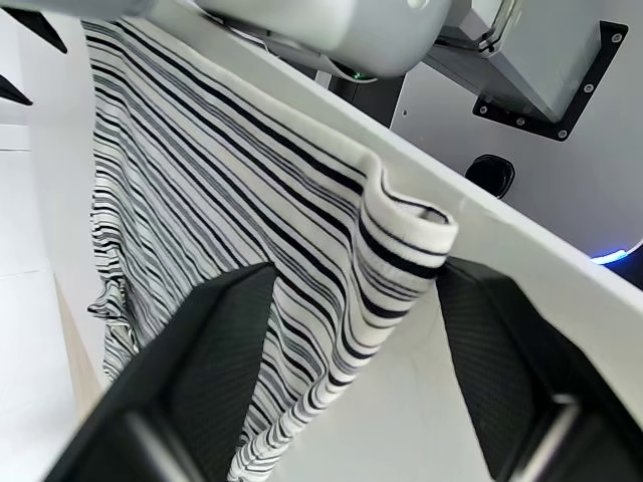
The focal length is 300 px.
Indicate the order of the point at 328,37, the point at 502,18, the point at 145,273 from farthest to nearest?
the point at 145,273 → the point at 502,18 → the point at 328,37

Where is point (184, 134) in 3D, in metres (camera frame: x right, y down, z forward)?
(-0.078, -0.065, 0.160)

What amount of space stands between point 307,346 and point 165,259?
16.9 cm

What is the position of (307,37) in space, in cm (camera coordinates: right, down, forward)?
(-1.1, -9.3, 12.9)

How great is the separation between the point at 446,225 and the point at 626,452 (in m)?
0.054

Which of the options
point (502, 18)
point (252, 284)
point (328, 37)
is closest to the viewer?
point (252, 284)

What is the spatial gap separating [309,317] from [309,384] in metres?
0.037

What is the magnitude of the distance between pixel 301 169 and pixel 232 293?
59 mm

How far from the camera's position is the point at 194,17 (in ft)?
0.451

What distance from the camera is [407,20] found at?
0.139 meters

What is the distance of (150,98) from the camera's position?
174mm

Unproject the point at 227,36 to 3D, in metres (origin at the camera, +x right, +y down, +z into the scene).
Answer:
(-0.045, -0.094, 0.130)

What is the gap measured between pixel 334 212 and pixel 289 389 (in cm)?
10.0

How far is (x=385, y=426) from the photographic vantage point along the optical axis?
0.432ft

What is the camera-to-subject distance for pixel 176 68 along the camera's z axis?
0.149 metres

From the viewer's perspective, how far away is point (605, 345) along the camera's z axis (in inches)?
3.31

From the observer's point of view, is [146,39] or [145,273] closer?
[146,39]

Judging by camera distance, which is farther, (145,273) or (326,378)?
(145,273)

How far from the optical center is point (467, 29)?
0.619 feet

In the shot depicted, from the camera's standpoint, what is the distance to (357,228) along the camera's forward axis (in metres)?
0.094

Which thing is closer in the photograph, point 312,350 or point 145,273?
point 312,350

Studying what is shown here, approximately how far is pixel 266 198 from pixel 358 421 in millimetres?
109

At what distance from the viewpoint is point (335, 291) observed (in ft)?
0.383
